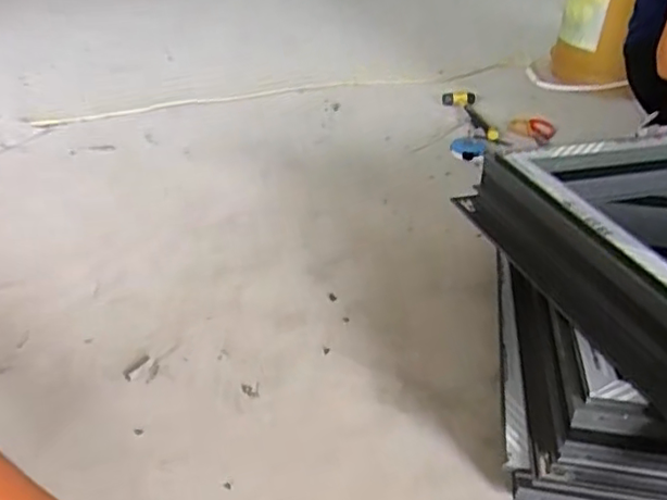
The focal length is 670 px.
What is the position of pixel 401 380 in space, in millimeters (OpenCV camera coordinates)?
(82, 158, 807)

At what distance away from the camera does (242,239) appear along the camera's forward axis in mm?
1076

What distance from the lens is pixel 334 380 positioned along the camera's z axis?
0.81 meters

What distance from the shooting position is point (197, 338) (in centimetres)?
85.9

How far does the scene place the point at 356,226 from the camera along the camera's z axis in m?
1.11

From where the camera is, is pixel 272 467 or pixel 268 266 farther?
pixel 268 266

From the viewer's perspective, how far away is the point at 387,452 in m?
0.71

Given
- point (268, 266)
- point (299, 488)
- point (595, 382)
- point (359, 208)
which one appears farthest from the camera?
point (359, 208)

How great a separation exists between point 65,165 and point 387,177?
61.3 centimetres

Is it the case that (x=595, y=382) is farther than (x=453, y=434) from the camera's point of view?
No

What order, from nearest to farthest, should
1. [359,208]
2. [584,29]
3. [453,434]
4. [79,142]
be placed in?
[453,434]
[359,208]
[79,142]
[584,29]

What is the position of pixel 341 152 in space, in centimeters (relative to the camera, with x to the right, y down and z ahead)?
(1.7, -20.1, 138.3)

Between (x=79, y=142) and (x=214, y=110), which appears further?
(x=214, y=110)

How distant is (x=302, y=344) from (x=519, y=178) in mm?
341

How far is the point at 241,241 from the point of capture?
3.520ft

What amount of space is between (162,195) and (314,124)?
42.4cm

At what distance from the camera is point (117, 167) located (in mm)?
1285

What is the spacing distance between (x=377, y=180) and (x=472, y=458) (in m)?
0.64

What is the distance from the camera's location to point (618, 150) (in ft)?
2.67

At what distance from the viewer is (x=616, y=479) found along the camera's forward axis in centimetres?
58.2

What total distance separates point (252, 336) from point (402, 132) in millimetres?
726

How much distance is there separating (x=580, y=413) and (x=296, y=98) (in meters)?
1.18

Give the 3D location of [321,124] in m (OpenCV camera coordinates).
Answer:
(-0.027, -0.274, 1.463)
